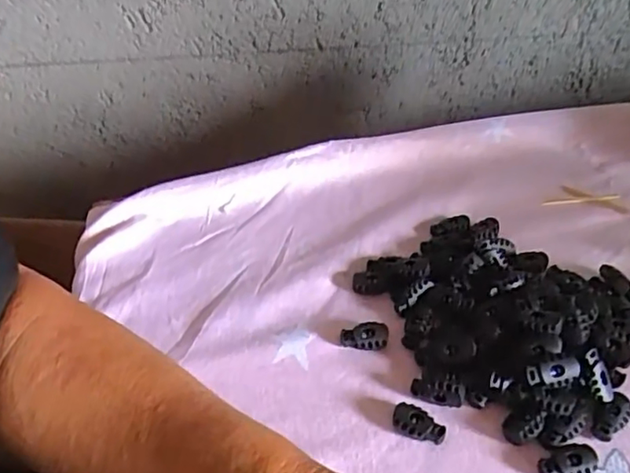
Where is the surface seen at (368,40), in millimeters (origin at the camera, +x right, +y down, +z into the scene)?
(67, -245, 745)

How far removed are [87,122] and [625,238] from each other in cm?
64.6

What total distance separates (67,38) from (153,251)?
0.404 meters

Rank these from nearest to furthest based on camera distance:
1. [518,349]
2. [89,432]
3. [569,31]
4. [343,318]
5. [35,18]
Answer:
[89,432]
[518,349]
[343,318]
[35,18]
[569,31]

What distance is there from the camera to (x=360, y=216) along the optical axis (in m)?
0.448

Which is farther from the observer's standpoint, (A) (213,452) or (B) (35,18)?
(B) (35,18)

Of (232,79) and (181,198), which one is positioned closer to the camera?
(181,198)

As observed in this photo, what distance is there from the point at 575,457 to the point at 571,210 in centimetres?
19.7

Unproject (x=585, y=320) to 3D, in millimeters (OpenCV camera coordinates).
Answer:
(154, 48, 340)

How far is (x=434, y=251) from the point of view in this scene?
0.410 meters

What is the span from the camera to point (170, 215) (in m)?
0.448

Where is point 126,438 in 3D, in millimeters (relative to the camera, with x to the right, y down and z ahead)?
(-83, 88, 262)

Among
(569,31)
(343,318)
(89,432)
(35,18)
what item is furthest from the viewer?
(569,31)

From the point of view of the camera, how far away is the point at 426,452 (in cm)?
31.7

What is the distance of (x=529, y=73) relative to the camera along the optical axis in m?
0.795

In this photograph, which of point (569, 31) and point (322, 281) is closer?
point (322, 281)

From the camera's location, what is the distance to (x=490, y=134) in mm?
489

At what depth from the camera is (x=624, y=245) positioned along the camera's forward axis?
417mm

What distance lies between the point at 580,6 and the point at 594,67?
0.092 metres

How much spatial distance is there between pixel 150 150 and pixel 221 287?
46.9cm

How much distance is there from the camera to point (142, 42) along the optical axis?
28.24 inches

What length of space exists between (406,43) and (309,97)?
14.0 centimetres

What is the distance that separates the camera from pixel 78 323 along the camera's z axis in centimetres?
30.0
